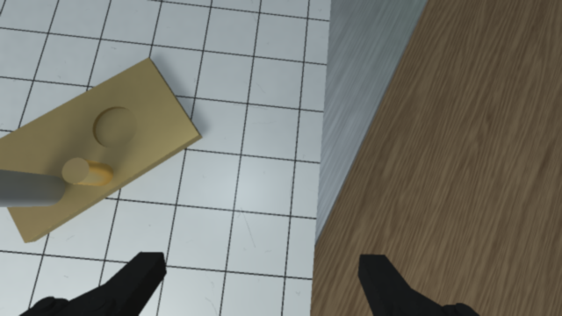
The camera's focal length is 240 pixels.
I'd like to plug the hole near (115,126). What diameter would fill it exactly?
about 3.3 cm

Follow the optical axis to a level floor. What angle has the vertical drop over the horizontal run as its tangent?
about 79°

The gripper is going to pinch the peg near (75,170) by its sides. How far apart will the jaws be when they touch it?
about 1.7 cm

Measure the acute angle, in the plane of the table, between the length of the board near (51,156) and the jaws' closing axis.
about 35°

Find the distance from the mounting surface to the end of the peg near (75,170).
about 2.4 cm

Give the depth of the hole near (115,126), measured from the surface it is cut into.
about 0.3 cm

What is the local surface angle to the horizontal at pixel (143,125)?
about 0°

